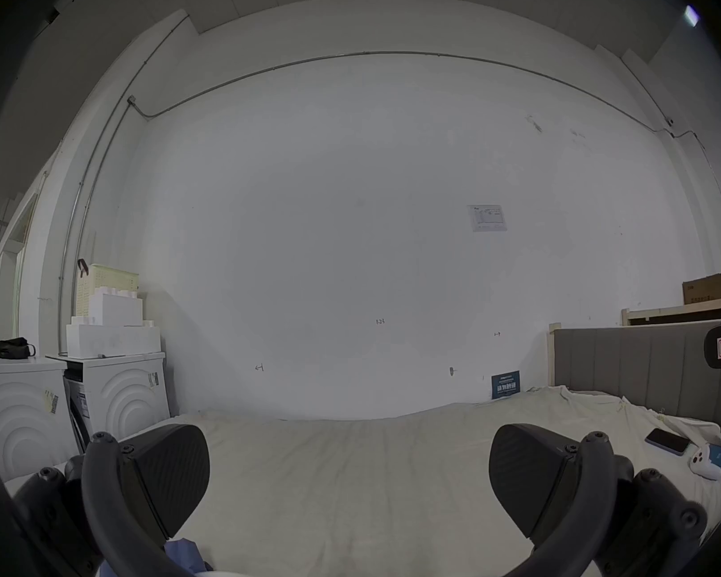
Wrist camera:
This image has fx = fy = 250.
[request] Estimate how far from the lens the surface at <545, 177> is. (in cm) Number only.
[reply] 131.6
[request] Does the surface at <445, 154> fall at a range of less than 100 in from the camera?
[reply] yes
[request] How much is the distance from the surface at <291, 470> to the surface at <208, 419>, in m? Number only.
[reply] 0.693
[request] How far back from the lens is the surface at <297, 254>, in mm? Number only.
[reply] 1292
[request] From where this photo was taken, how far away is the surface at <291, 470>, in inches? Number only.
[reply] 23.7
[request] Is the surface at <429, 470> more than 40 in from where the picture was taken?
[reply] no
